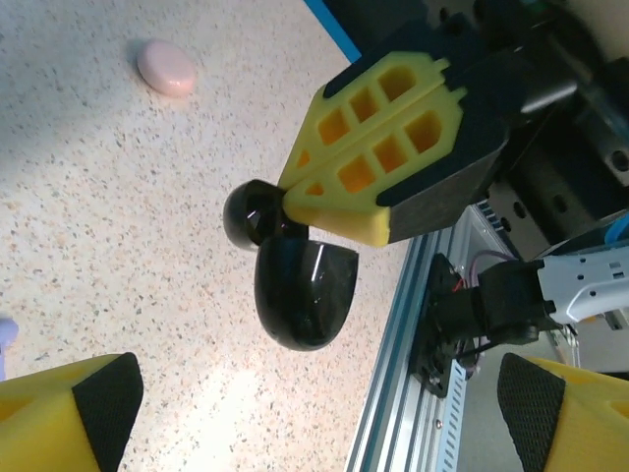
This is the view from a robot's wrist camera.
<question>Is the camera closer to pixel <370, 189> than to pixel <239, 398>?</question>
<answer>yep</answer>
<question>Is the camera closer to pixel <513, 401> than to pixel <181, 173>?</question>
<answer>yep</answer>
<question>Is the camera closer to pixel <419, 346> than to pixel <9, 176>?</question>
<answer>nope</answer>
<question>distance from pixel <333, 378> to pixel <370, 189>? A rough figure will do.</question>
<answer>29 centimeters</answer>
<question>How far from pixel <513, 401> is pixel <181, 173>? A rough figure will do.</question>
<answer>30 centimeters</answer>
